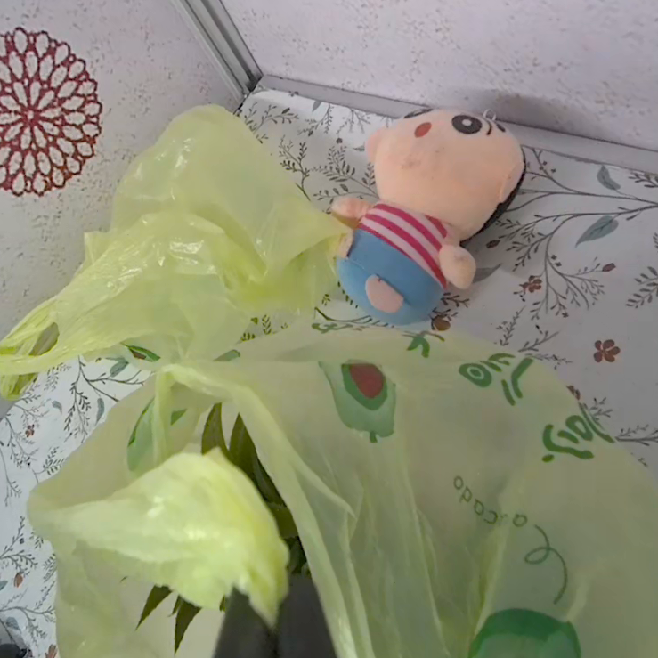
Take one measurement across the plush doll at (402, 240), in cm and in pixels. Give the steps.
True span ~ 15.8 cm
Endpoints: (368, 312), (465, 113)
Span in pixels = sqrt((465 - 368)**2 + (312 - 113)**2) = 221 px
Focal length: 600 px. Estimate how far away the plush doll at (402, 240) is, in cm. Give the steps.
Depth = focal length * true span / span in pixels = 600 * 15.8 / 221 = 42.9 cm
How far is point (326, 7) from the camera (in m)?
0.62
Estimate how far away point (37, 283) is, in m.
0.74
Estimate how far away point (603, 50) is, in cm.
45.5
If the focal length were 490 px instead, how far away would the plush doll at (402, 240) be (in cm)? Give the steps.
Depth = focal length * true span / span in pixels = 490 * 15.8 / 221 = 35.0 cm
